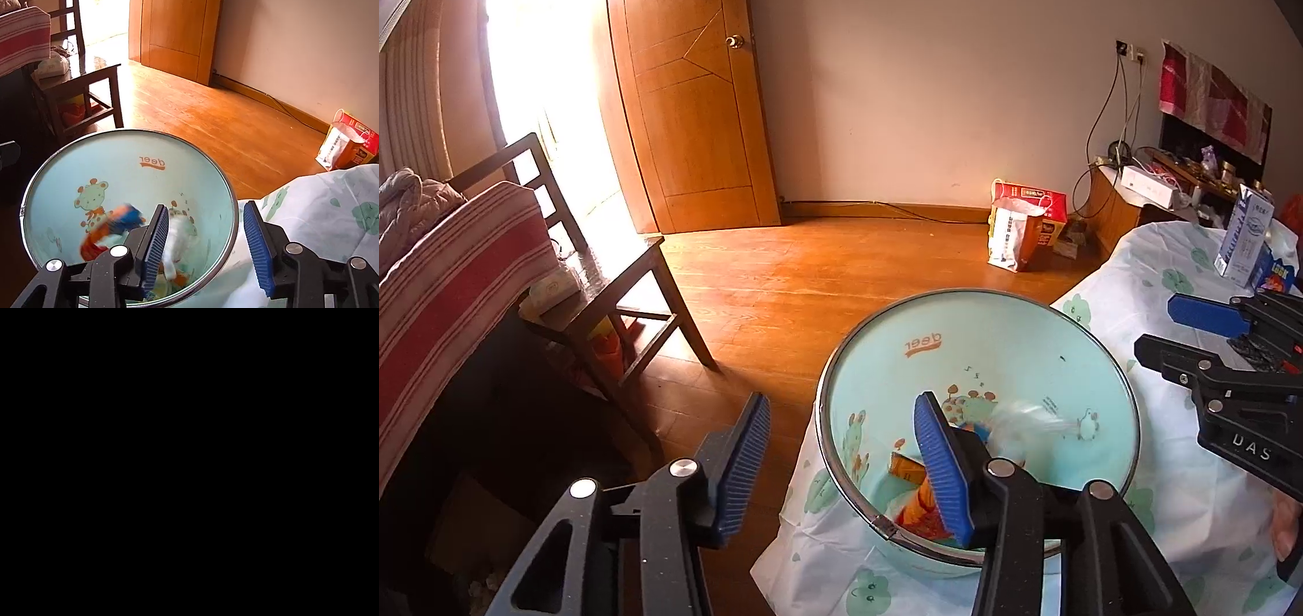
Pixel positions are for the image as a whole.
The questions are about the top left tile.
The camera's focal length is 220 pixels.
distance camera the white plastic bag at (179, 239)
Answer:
35.7 centimetres
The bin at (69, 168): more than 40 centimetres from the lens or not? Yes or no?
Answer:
no
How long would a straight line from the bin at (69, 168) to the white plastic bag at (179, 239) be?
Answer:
21.0 centimetres
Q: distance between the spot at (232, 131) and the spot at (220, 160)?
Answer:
28.6 centimetres
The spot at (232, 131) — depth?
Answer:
135.8 centimetres
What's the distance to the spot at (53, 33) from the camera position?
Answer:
122.2 centimetres
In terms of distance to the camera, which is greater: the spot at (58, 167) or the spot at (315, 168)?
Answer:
the spot at (315, 168)
